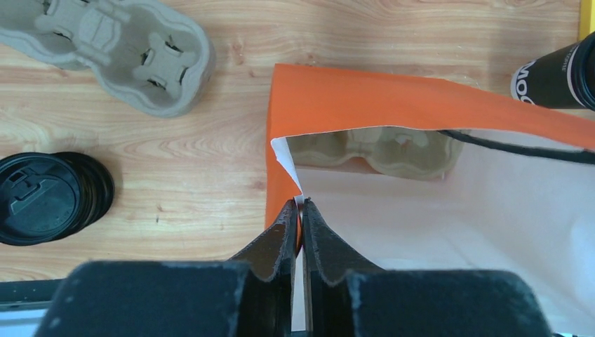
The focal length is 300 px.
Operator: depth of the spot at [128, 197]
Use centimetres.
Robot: 38.3 cm
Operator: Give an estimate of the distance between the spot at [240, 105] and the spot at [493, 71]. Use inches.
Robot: 13.7 in
